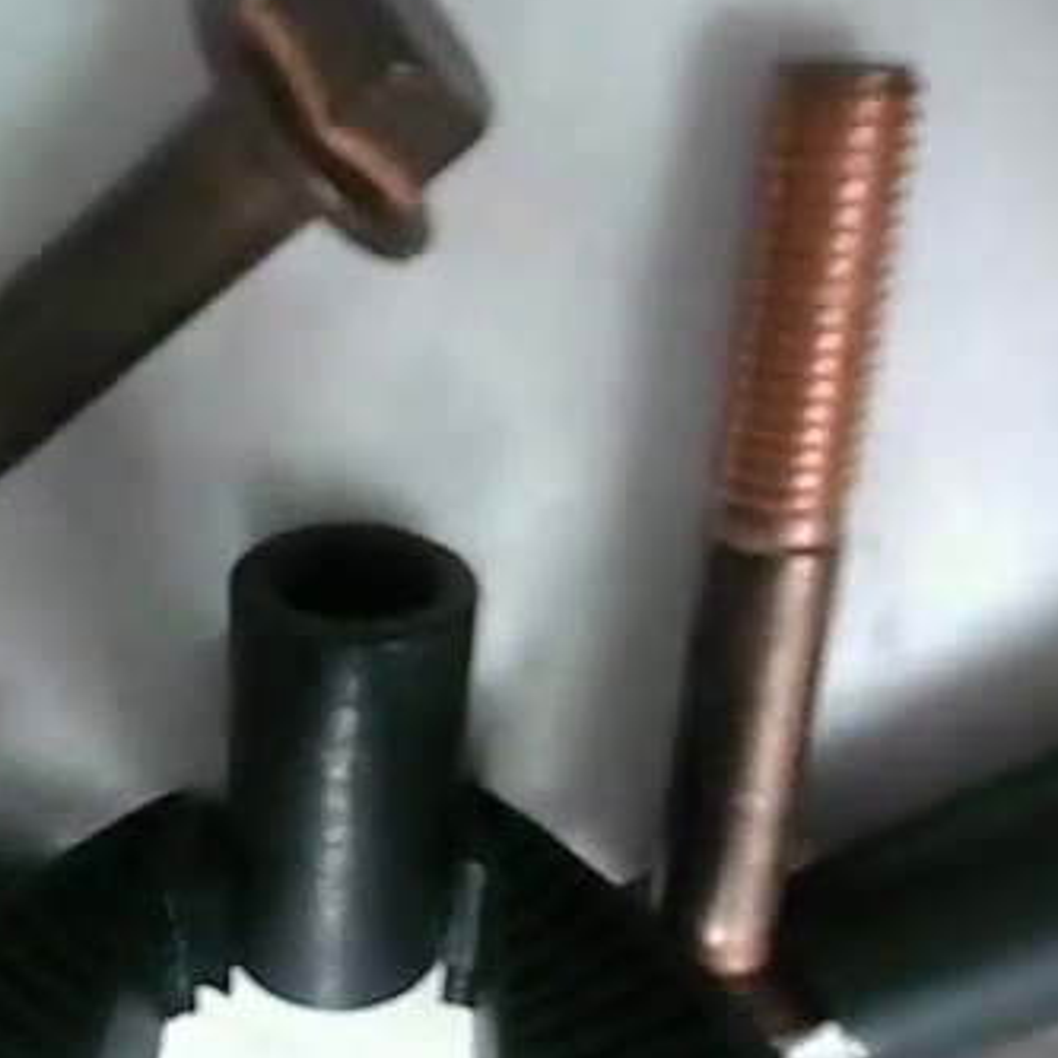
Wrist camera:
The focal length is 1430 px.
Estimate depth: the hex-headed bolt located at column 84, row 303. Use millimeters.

99 millimeters

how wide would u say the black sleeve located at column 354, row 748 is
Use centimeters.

1.8 centimeters

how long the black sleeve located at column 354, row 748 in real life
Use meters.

0.041 meters

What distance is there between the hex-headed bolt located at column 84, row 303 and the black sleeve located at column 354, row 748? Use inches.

1.5 inches

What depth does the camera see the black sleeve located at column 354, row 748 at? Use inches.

4.2 inches

